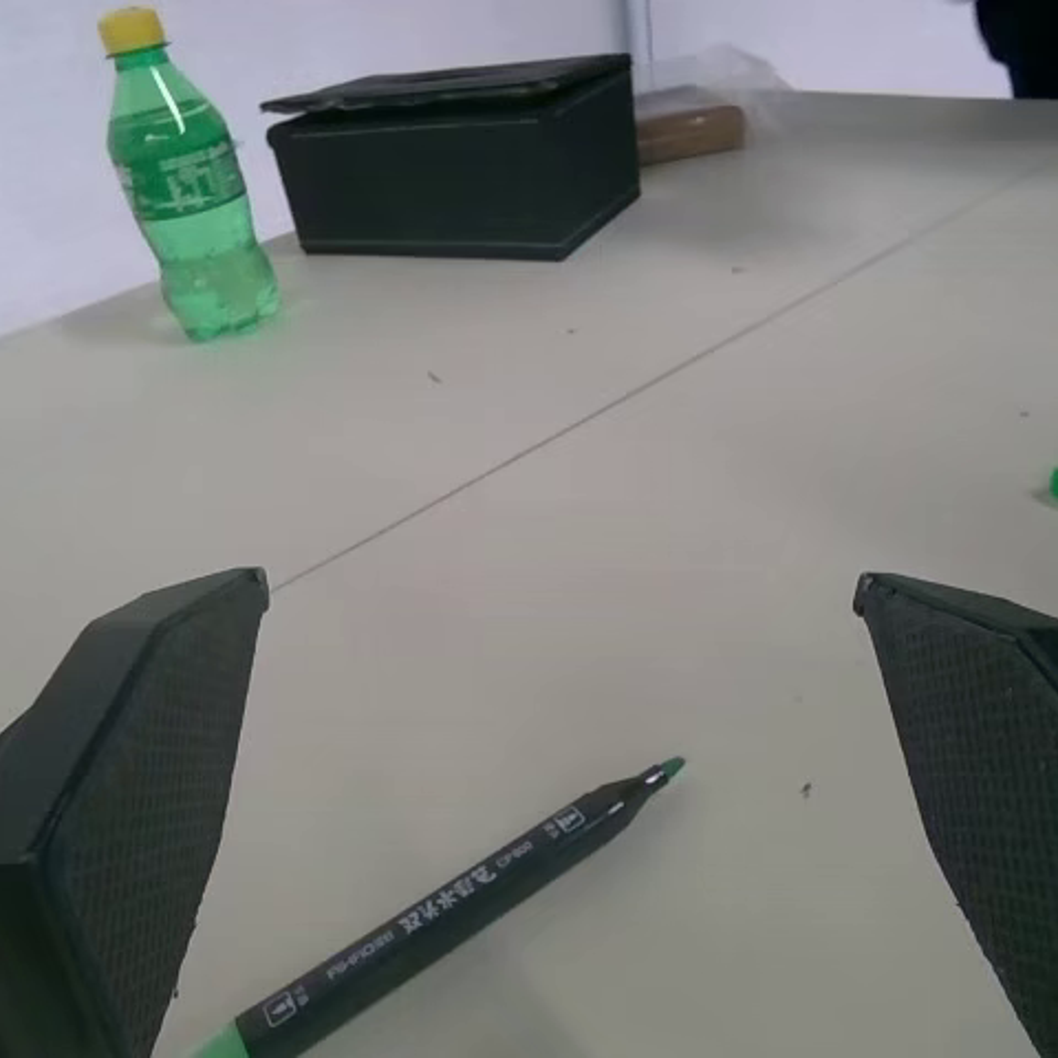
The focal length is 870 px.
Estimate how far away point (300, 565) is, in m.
0.312
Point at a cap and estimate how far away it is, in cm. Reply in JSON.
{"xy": [115, 31], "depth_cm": 46.2}
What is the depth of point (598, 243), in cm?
55.5
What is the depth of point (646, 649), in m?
0.238
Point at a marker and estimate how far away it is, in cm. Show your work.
Pixel: (287, 1023)
Opposite edges: (431, 894), (462, 942)
Span in the image = sqrt((462 - 431)^2 + (942 - 894)^2) = 57 px
Physical span: about 1.1 cm
Distance from the camera = focal length * physical span / span in the image = 870 * 1.1 / 57 = 16.8 cm
